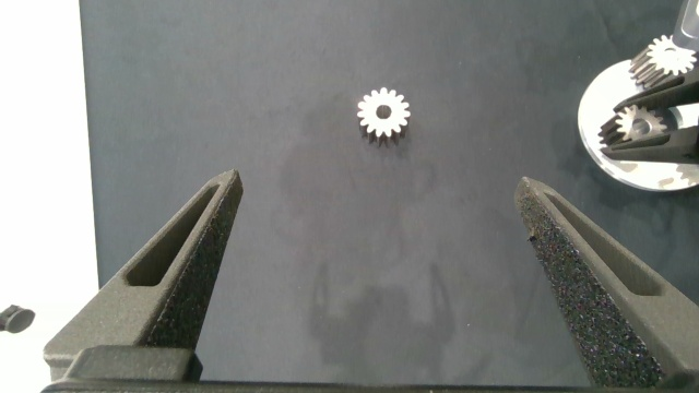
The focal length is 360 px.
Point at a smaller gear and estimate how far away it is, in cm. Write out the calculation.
Location: (384, 115)
Edge pixels: (361, 118), (407, 107)
Apparent span = sqrt((407 - 361)**2 + (118 - 107)**2) = 47 px
True span ~ 4.7 cm
Distance from the camera = focal length * true span / apparent span = 360 * 4.7 / 47 = 36.0 cm
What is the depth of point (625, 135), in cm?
33.7
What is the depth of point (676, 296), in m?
0.08
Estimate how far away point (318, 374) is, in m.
0.33
